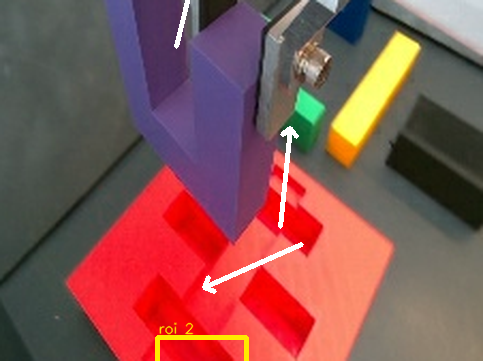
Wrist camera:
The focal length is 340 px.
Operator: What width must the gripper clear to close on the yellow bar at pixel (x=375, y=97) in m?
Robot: 0.049 m.
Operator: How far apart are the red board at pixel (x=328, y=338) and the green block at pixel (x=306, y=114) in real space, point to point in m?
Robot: 0.210 m.
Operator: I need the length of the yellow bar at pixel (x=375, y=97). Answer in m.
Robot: 0.202 m.
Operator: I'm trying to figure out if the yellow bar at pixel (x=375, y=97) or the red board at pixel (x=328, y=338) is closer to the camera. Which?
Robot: The red board.
